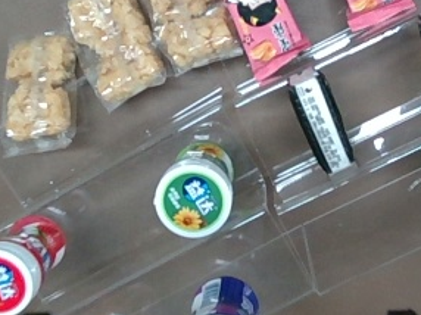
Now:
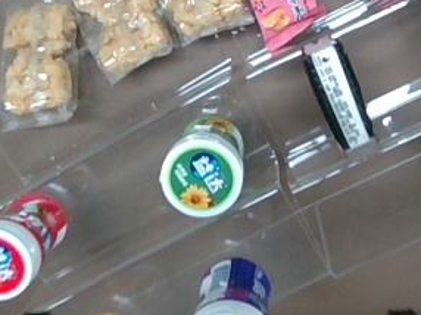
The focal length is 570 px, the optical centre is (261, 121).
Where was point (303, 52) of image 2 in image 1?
[289, 82]
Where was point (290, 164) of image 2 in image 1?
[277, 187]
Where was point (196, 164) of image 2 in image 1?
[188, 187]
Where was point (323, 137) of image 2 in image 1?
[307, 162]
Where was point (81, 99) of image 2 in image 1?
[79, 126]
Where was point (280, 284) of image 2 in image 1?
[268, 301]
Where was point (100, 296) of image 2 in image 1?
[97, 314]
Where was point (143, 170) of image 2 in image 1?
[138, 193]
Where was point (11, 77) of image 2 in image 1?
[12, 105]
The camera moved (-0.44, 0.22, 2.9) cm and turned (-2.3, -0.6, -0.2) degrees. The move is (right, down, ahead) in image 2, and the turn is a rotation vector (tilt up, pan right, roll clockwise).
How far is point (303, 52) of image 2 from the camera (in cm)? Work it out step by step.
In image 1: (289, 82)
Lens distortion: small
Without the rotation = (289, 82) rotated by (2.3, 0.6, 0.2) degrees = (295, 59)
Shift in x = 295 − 303 = -8 px, too small to triangulate
Depth ≈ 42.0 cm
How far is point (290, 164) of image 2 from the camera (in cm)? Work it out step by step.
In image 1: (277, 187)
Lens distortion: small
Without the rotation = (277, 187) rotated by (2.3, 0.6, 0.2) degrees = (283, 164)
Shift in x = 283 − 290 = -7 px, too small to triangulate
Depth ≈ 54.8 cm
